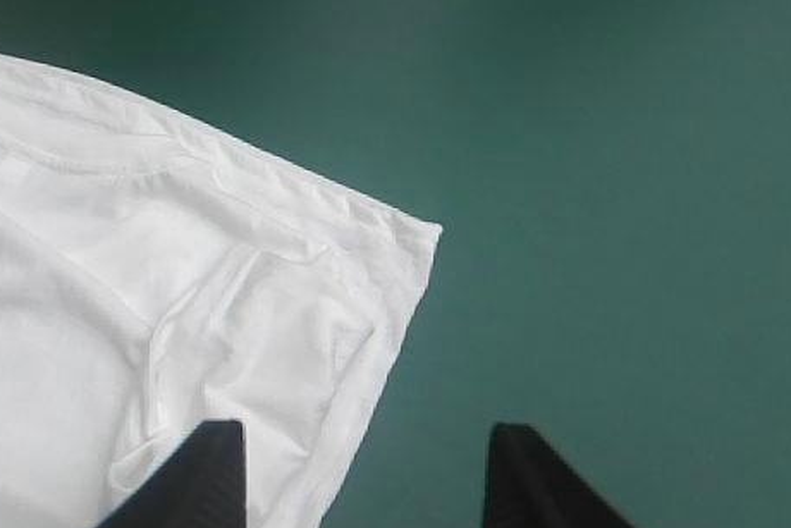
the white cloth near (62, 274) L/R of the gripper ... Left
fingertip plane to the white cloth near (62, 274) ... 12.2 in
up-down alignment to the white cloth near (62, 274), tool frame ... Down: 3.6 in
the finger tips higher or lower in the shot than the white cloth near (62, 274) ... Lower
